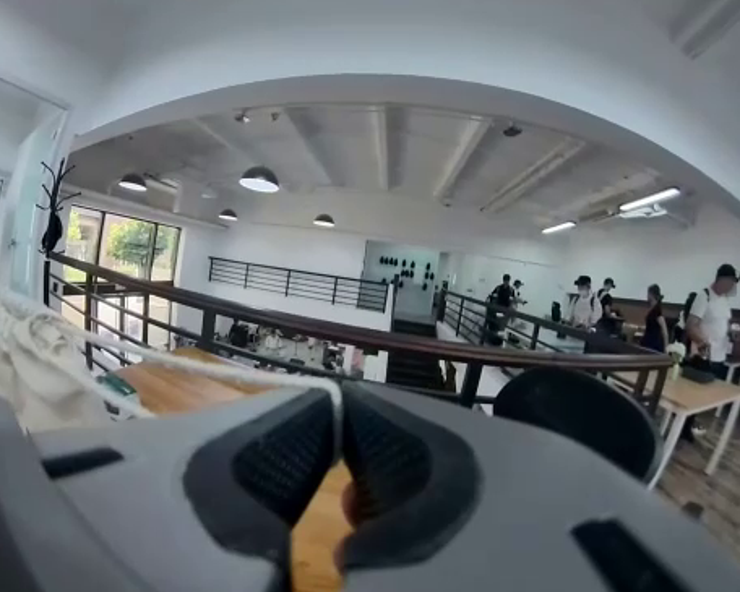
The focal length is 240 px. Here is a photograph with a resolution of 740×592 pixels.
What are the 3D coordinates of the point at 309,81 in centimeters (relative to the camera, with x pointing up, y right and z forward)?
(104.9, -28.0, 90.8)

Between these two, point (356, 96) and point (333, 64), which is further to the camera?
point (356, 96)

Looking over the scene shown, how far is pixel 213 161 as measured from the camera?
465.1 centimetres

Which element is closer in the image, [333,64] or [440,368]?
[333,64]

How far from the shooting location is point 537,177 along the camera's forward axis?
3.825m

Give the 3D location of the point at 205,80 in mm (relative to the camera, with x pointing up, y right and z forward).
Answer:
(1244, -947, 903)

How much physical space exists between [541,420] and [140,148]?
6607 mm

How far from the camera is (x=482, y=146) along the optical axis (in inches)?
141.50

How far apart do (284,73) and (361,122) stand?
10.423 feet

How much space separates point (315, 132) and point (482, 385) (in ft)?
16.527

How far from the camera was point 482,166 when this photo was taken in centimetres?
424.3

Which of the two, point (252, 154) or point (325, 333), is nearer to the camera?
point (325, 333)

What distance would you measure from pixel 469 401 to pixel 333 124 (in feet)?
14.299

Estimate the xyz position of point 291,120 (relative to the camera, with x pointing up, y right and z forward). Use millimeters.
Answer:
(2780, -1219, 3164)

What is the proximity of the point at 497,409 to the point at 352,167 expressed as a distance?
582.2 cm

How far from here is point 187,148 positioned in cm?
394.6

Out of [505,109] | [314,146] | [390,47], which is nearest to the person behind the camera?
[390,47]

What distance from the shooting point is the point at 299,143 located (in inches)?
162.16

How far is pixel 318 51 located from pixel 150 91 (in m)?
1.302

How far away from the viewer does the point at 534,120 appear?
0.990 m

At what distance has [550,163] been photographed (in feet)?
10.964

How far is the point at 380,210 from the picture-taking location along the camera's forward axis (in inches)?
247.04

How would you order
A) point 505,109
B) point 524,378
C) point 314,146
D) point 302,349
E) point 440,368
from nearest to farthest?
point 524,378, point 505,109, point 314,146, point 440,368, point 302,349
